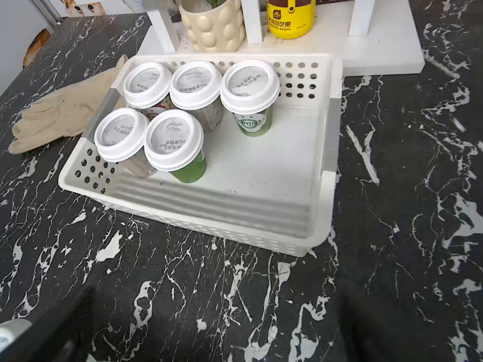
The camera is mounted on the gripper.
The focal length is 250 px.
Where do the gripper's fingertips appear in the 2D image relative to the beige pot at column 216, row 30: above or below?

below

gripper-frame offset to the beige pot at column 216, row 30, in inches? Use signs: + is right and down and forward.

-0.2, -2.8, 14.2

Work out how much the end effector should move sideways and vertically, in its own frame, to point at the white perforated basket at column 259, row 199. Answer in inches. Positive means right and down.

1.9, 3.9

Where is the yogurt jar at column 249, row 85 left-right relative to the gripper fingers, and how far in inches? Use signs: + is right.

1.4

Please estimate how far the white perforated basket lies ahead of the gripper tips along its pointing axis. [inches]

7.5

